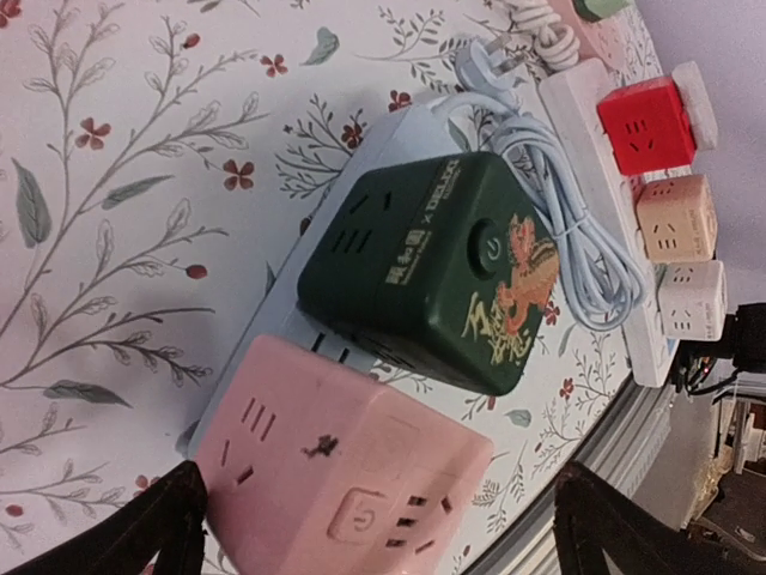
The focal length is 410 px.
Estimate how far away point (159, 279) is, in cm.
13.8
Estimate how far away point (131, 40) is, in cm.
12.6
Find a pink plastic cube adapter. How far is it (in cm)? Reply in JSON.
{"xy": [333, 473], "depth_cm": 7.4}
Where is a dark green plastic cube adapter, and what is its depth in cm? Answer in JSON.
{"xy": [432, 268], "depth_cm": 9.1}
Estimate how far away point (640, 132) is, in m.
0.239
